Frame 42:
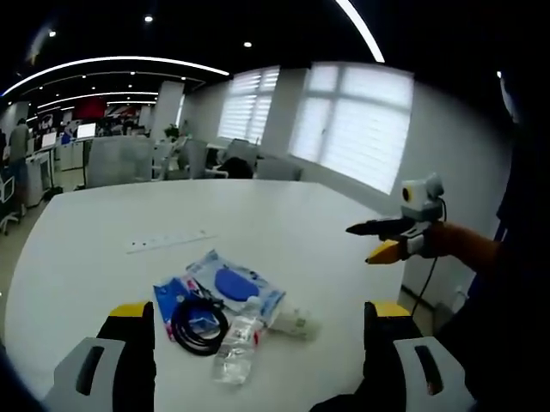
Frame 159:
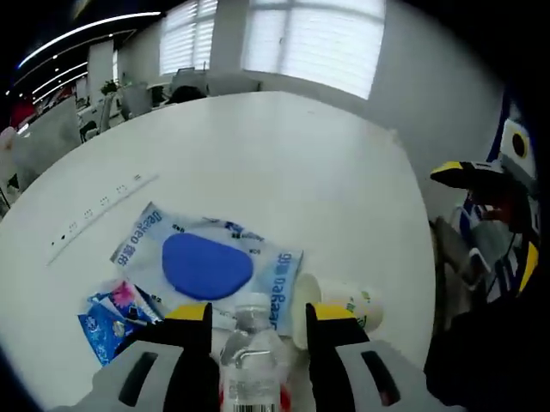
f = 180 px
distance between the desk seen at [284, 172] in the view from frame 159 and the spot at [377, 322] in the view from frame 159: 0.32 meters
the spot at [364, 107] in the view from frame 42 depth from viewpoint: 1.82 meters
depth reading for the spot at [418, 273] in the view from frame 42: 1.51 meters
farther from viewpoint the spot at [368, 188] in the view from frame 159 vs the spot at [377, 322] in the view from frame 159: the spot at [368, 188] in the view from frame 159
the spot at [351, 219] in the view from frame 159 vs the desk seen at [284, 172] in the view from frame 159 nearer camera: the spot at [351, 219] in the view from frame 159
